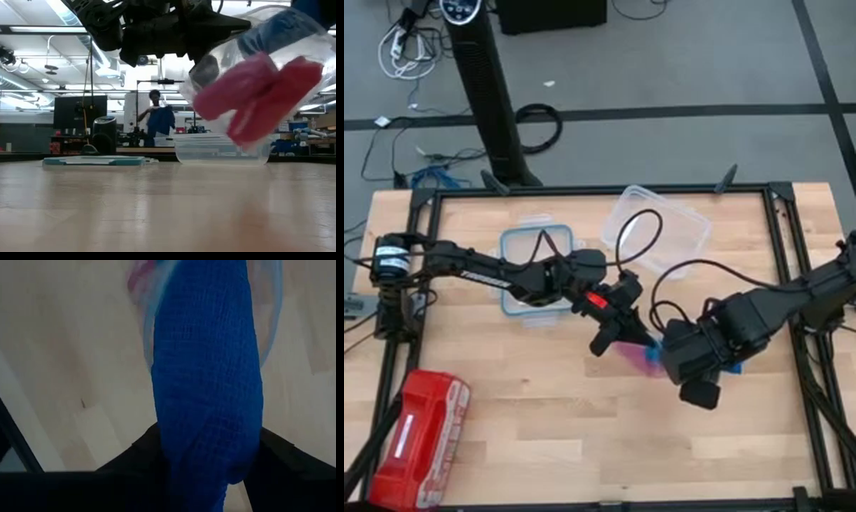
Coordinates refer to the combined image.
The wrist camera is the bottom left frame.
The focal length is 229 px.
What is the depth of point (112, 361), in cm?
27.1
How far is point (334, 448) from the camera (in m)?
0.301
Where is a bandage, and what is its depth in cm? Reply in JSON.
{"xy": [210, 380], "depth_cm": 6.7}
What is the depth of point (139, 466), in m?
0.061
